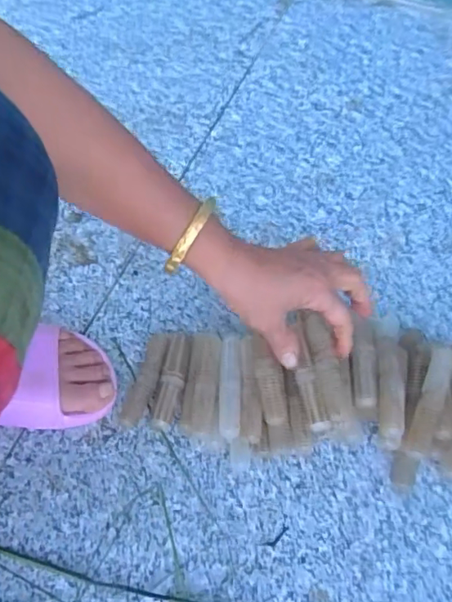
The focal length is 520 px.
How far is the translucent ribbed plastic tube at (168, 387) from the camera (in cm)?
48.2
